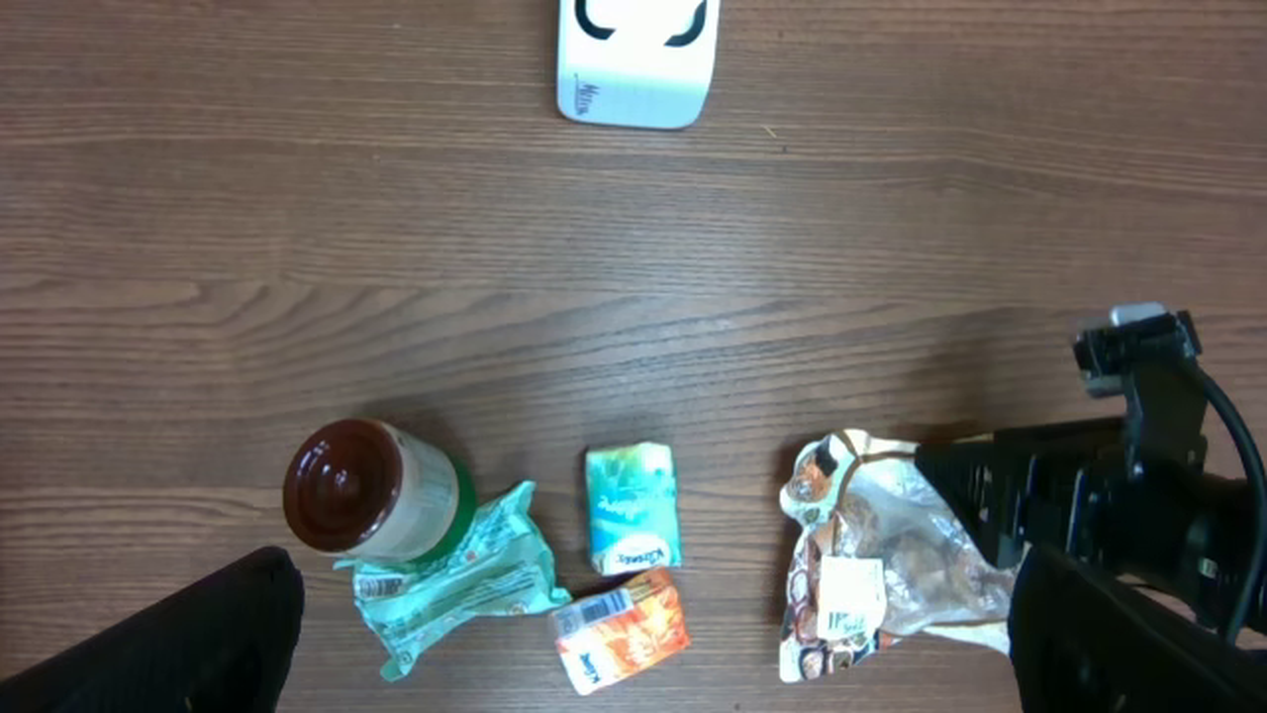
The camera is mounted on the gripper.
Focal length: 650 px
| length estimate for the jar at (377, 492) | 97 millimetres |
| the jar at (377, 492) real width | 64 millimetres |
| camera-to-green packet at (489, 581) distance | 364 millimetres |
